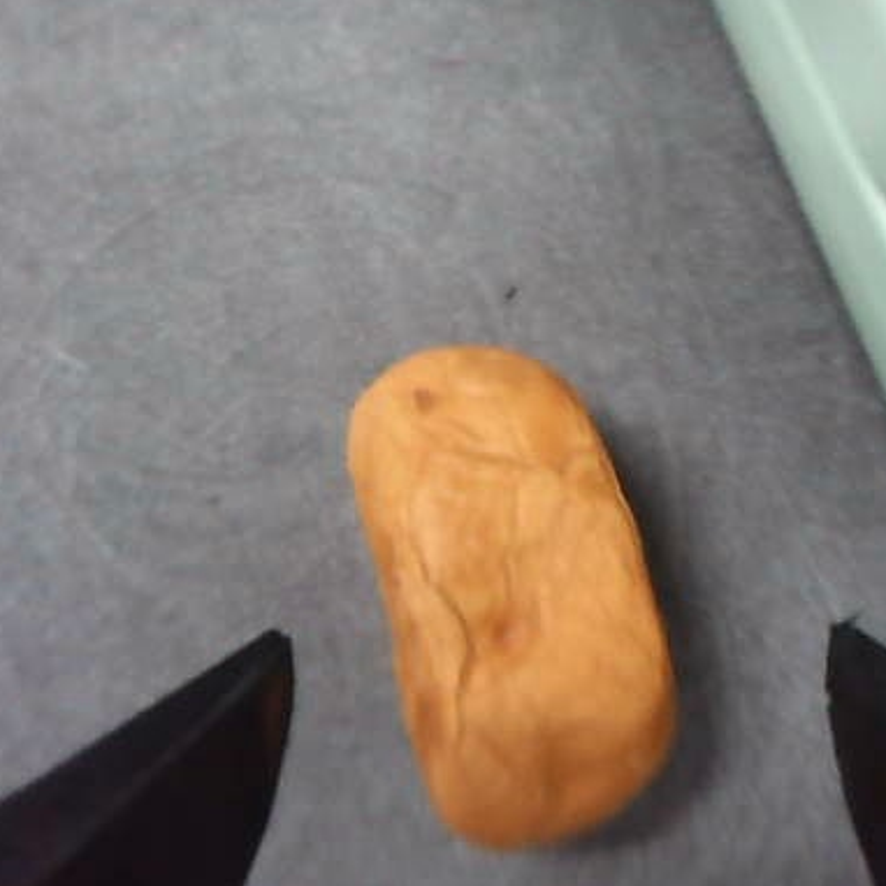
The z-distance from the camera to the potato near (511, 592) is 17.5 cm.
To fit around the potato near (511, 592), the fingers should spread 4.5 cm.
